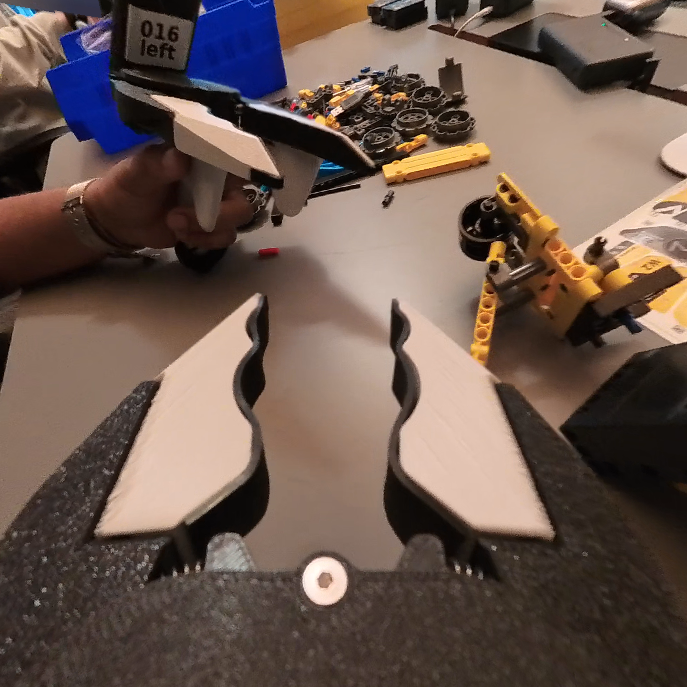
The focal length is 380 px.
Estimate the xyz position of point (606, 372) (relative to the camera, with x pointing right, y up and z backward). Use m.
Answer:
(0.132, -0.014, -0.197)

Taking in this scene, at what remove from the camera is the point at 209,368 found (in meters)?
0.096

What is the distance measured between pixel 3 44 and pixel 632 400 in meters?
1.112

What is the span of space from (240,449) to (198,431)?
1.0cm

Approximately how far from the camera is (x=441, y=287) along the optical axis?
9.92 inches

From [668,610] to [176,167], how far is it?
260 mm

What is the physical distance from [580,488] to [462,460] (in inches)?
0.80

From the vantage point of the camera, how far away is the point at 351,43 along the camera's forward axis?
1.921 feet

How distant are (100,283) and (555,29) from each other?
0.529 meters

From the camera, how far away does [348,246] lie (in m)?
0.295

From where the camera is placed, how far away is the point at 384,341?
234mm

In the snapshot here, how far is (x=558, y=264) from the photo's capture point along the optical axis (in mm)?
172

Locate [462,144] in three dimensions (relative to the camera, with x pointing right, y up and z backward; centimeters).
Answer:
(10.9, 18.4, -35.2)

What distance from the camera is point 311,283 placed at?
0.278 metres

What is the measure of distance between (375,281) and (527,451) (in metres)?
0.201

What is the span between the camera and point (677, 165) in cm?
27.3

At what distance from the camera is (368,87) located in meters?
0.465

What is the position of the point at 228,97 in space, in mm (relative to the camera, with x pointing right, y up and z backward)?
(-72, 154, -236)
